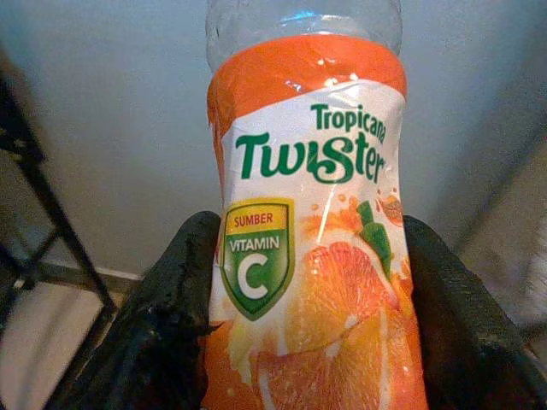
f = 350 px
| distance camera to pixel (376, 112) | 76mm |
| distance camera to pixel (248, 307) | 66mm |
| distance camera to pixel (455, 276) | 68mm |
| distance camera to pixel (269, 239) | 67mm |
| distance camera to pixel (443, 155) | 479mm |
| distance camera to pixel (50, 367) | 752mm |
